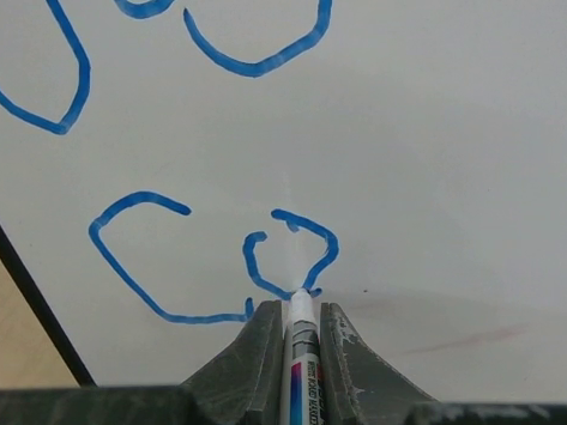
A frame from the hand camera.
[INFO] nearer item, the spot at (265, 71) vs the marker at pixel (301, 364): marker at pixel (301, 364)
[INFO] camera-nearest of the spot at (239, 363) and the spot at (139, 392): spot at (139, 392)
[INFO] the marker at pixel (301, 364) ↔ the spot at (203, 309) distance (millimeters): 83
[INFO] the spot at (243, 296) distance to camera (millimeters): 185
